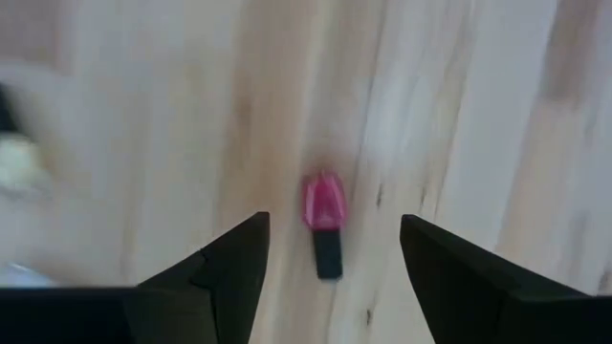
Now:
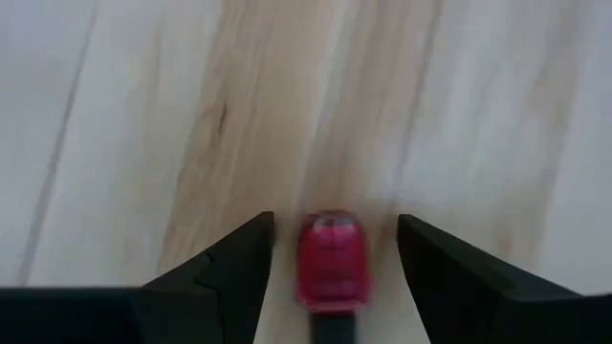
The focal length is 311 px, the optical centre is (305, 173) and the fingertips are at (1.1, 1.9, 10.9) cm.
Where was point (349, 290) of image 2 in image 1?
[335, 215]
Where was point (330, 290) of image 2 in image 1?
[323, 215]
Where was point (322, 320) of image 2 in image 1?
[319, 233]
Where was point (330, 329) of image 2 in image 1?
[324, 239]
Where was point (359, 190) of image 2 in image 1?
[337, 149]
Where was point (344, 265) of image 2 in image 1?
[331, 202]
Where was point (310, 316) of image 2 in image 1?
[312, 231]
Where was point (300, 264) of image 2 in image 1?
[305, 204]
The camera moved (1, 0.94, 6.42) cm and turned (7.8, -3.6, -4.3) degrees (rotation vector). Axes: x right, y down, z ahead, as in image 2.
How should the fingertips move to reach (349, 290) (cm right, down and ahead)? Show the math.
In image 1: (335, 215)
Lens distortion: small
Without the rotation = (335, 215) rotated by (-7.8, 3.6, 4.3) degrees = (351, 263)
Disparity in y = 263 - 290 = -27 px
Pixels from centre = 263 - 173 = 90 px
Depth = (focal length × move down - pixels from centre × move ahead) / disparity = (311 × 0.94 - 90 × 6.42) / (-27) = (292.34 - 577.8) / (-27) = -285.46 / (-27) = 10.6 cm
Right of the camera = (x - centre x) × depth / focal length = (349 - 305) × 10.6 / 311 = 1.5 cm
Down from the camera = (y - centre y) × depth / focal length = (290 - 173) × 10.6 / 311 = 4.0 cm
Offset = (right, down, depth) - fingertips = (1.5, 4.0, 10.6) - (1.1, 1.9, 10.9) = (0.4, 2.1, -0.3) cm
Between the fingers? no
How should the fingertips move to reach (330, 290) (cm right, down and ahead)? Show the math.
In image 1: (323, 215)
Lens distortion: small
Without the rotation = (323, 215) rotated by (-7.8, 3.6, 4.3) degrees = (339, 262)
Disparity in y = 262 - 290 = -28 px
Pixels from centre = 262 - 173 = 89 px
Depth = (focal length × move down - pixels from centre × move ahead) / disparity = (311 × 0.94 - 89 × 6.42) / (-28) = (292.34 - 571.38) / (-28) = -279.04 / (-28) = 10.0 cm
Right of the camera = (x - centre x) × depth / focal length = (330 - 305) × 10.0 / 311 = 0.8 cm
Down from the camera = (y - centre y) × depth / focal length = (290 - 173) × 10.0 / 311 = 3.8 cm
Offset = (right, down, depth) - fingertips = (0.8, 3.8, 10.0) - (1.1, 1.9, 10.9) = (-0.3, 1.9, -0.9) cm
Between the fingers? maybe
